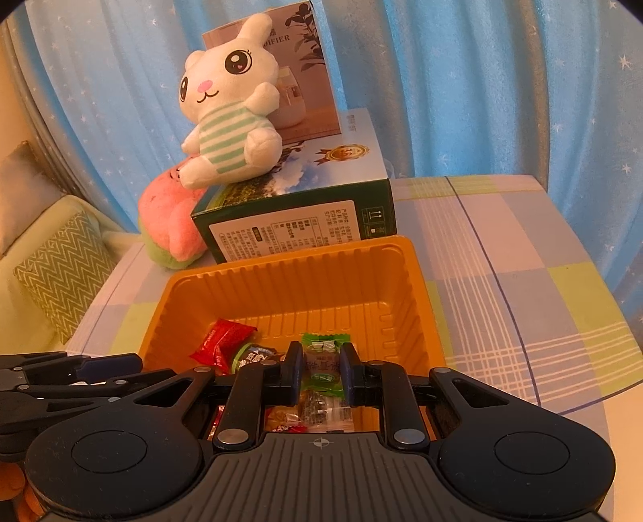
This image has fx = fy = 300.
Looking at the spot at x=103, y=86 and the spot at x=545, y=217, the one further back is the spot at x=103, y=86.
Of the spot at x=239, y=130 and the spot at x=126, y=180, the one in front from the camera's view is the spot at x=239, y=130.
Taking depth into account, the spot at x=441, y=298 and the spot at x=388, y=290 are six centimetres apart.
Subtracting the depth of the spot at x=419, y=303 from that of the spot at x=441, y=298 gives seven centimetres.
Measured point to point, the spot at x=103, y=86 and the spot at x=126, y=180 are forty centimetres apart.
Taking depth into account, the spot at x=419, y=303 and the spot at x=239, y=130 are twenty-two centimetres apart.
